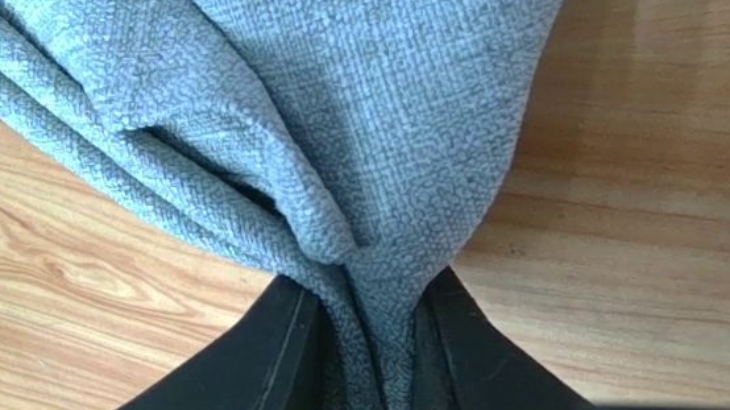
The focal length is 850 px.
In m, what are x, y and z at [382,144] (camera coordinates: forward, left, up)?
(0.128, -0.003, 0.009)

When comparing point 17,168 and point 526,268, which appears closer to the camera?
point 526,268

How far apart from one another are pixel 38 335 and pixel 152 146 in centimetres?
12.6

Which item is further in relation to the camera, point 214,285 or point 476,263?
point 214,285

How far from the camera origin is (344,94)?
12.8cm

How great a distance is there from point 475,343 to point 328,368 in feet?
0.113

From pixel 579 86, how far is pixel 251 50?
0.167 feet

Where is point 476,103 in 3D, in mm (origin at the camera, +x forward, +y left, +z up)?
(123, -16, 15)

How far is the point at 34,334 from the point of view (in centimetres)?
24.2

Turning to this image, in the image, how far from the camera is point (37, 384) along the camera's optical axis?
0.836 ft

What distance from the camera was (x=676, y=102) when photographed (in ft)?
0.398

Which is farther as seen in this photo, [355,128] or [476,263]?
[476,263]

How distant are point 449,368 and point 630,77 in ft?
0.177

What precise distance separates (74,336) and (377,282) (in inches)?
5.16

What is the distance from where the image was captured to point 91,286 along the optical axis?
0.710 feet

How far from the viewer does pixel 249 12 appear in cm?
13.1

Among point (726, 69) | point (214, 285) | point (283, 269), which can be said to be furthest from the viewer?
point (214, 285)

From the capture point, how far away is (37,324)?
0.782ft

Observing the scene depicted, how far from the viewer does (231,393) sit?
8.8cm

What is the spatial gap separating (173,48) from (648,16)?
71 millimetres

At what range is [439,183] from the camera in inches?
5.00

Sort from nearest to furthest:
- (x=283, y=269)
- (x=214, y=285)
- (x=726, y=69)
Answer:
(x=726, y=69), (x=283, y=269), (x=214, y=285)

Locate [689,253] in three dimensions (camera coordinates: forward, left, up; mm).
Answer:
(131, -50, -7)
